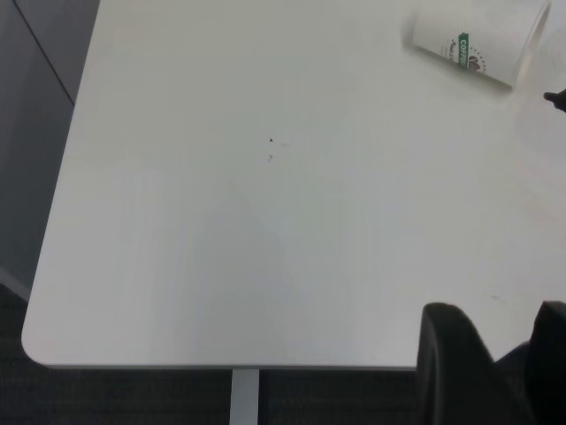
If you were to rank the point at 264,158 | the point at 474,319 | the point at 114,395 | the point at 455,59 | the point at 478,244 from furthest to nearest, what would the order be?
the point at 114,395
the point at 455,59
the point at 264,158
the point at 478,244
the point at 474,319

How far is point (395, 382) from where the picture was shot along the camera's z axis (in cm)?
131.4

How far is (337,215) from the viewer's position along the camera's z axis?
527 mm

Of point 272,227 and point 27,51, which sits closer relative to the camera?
point 272,227

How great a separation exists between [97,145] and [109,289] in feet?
0.54

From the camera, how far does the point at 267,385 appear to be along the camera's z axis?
131.5 centimetres

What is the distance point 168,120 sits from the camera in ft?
1.93

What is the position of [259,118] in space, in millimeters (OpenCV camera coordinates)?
(-32, -109, 586)

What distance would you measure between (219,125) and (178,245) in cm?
14.6

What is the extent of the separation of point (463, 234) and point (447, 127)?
0.13 m

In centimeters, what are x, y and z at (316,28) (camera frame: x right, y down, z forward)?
(3.2, -22.6, 64.6)

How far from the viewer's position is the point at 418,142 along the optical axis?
565mm

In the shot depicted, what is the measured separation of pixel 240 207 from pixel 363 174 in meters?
0.13

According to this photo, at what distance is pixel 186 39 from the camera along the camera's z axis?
0.65 m

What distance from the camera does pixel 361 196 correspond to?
1.760 ft

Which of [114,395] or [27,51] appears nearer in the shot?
[27,51]

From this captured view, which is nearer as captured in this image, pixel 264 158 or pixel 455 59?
pixel 264 158

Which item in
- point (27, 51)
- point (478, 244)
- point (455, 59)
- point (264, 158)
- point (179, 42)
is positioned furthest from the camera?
point (27, 51)

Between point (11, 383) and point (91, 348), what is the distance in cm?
106.7

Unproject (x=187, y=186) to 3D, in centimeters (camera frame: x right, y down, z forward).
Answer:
(-10.3, -3.3, 54.9)

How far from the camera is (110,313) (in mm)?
488

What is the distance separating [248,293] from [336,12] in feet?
1.21

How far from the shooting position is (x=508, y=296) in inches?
19.00
